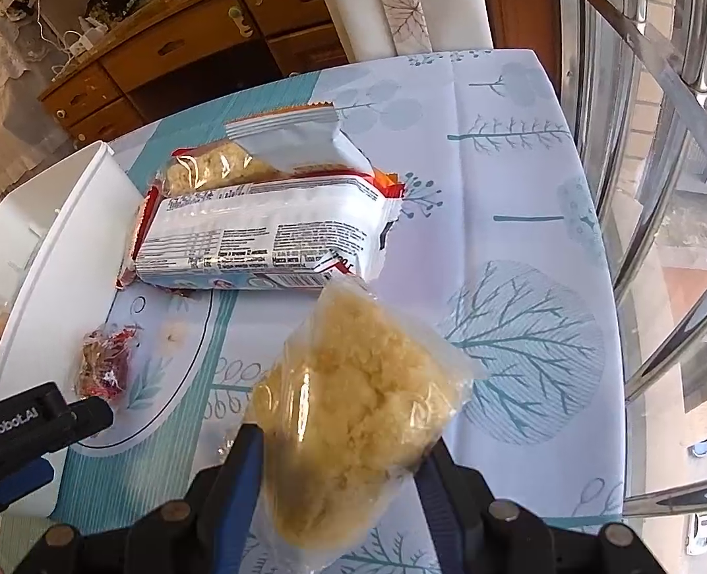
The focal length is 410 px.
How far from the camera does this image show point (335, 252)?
19.2cm

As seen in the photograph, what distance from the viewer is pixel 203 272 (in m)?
0.217

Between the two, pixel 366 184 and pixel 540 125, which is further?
pixel 540 125

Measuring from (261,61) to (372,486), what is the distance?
3.997ft

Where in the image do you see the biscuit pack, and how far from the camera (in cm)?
(264, 237), 20.4 cm

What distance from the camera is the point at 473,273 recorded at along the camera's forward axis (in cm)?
22.0

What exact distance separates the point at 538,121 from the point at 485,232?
0.398 feet

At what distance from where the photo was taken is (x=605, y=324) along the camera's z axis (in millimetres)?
182

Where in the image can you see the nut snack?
(106, 362)

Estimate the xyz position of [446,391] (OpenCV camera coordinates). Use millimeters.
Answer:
(25, 28, 105)

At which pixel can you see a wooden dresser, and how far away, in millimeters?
(192,39), 829 millimeters

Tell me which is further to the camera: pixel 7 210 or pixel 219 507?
pixel 7 210

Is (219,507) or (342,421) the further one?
(342,421)

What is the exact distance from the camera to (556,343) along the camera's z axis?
0.609 ft

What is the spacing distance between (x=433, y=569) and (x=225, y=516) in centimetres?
12.7

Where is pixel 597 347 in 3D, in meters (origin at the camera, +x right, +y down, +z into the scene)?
(0.125, 0.028, 0.177)

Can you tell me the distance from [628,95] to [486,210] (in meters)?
0.242

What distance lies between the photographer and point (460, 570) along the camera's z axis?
6.3 centimetres

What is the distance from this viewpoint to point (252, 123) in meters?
0.167

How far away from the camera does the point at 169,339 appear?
0.259m
